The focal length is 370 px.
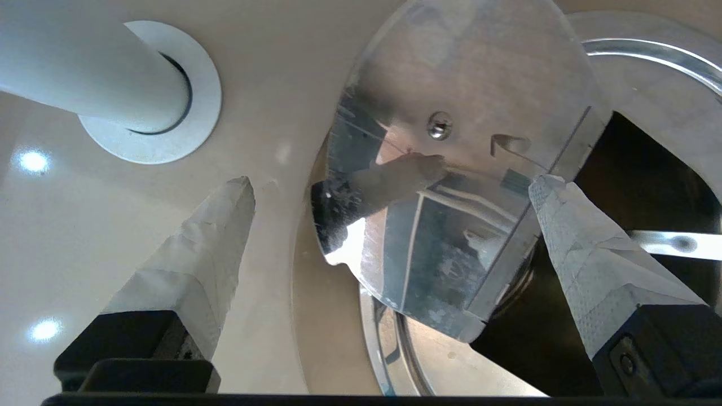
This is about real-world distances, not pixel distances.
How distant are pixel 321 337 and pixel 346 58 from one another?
0.431 feet

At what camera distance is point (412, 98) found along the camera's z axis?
12.7 centimetres

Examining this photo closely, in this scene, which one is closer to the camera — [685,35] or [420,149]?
[420,149]

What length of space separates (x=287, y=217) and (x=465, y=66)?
0.099 meters

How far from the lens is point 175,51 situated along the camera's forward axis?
16.2 centimetres

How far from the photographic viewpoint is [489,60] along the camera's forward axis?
136 millimetres

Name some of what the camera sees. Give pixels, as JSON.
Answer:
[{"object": "lid", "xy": [451, 198]}]

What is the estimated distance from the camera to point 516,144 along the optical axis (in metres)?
0.152

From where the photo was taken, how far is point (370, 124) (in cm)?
12.5

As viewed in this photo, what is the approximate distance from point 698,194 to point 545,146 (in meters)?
0.095

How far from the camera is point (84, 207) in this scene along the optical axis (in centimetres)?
16.0

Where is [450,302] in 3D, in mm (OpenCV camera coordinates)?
(40, 42, 164)

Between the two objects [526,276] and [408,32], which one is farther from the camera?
[526,276]

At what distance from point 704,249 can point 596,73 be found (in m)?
0.104

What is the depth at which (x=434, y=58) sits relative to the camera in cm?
12.7

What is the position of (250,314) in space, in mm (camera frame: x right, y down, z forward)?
(-51, 50, 169)

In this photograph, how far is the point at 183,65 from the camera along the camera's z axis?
0.530ft
